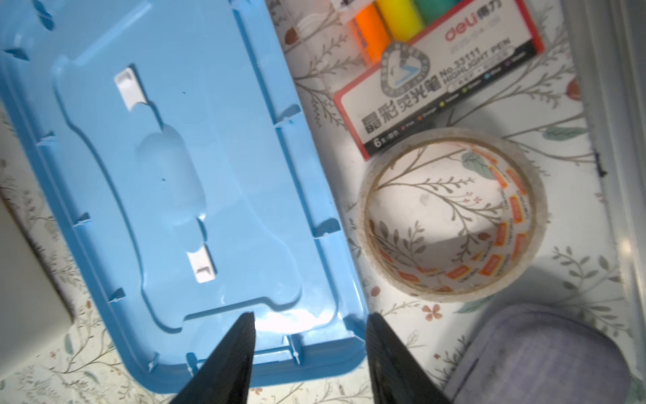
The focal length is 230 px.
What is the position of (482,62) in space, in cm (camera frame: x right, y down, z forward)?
(8.4, -6.1, 11.0)

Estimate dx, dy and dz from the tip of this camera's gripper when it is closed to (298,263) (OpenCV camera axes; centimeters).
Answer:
(-0.8, -0.4, 7.4)

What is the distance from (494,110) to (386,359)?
0.434 feet

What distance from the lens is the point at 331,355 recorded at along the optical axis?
0.562 feet

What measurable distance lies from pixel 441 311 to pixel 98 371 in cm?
37.1

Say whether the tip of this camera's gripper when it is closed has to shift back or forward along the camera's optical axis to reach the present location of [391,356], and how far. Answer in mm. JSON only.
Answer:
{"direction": "back", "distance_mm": 24}

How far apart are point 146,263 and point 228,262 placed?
0.09 meters

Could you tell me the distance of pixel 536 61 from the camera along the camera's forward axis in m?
0.12

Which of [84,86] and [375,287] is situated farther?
[84,86]

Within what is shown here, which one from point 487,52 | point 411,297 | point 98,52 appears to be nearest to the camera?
point 487,52

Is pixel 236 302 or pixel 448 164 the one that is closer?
pixel 448 164

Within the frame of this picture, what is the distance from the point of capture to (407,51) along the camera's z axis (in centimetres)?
11.6

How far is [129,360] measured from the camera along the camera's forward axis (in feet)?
0.72

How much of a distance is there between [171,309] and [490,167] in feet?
0.88

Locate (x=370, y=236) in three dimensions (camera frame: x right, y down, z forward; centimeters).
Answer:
(3.5, 2.2, 13.3)

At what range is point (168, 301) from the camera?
20.7 centimetres

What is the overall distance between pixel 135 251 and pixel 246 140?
0.486 ft

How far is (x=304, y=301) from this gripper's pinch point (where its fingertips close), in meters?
0.08

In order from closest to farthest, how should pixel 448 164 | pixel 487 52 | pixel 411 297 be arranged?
1. pixel 487 52
2. pixel 448 164
3. pixel 411 297

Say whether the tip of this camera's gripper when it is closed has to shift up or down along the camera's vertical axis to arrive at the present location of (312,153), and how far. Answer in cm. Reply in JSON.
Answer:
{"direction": "up", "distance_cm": 7.7}

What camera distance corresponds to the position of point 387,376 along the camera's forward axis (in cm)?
7.6

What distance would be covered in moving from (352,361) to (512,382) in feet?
0.29

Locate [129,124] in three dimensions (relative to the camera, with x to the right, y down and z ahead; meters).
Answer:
(-0.145, -0.054, 0.181)

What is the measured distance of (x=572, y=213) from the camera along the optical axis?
12.4 cm

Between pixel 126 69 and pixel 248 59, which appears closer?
pixel 248 59

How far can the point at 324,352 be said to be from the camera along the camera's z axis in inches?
6.90

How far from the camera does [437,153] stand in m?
0.14
